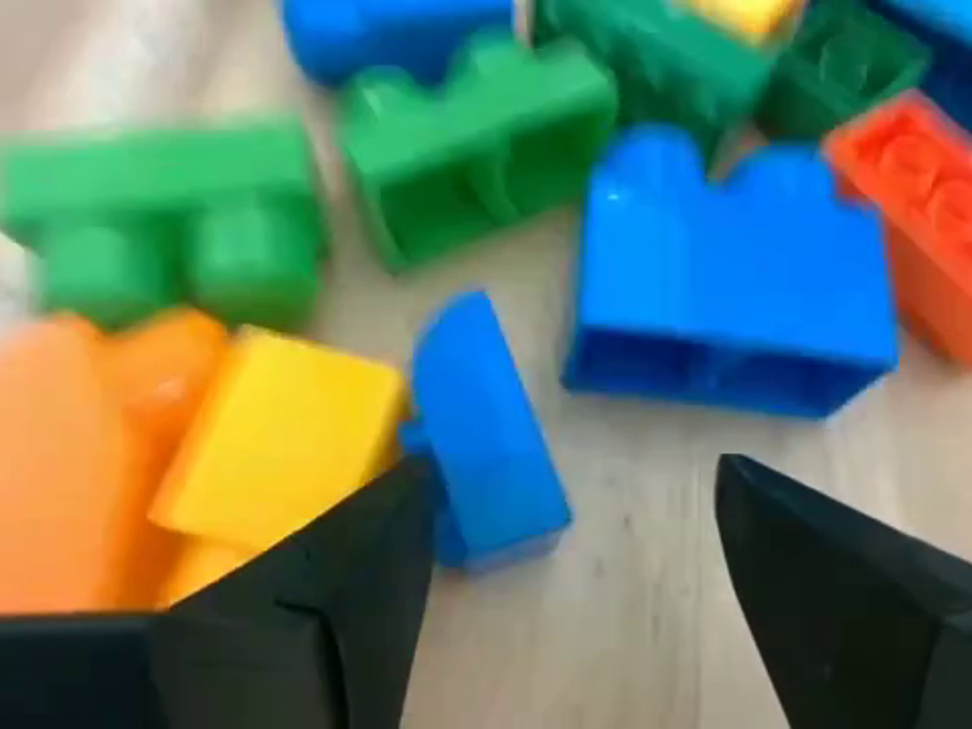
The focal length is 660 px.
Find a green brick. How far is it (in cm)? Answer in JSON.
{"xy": [472, 154], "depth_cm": 14.7}
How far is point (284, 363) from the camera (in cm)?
11.5
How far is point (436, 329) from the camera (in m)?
0.121
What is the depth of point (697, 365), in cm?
14.1
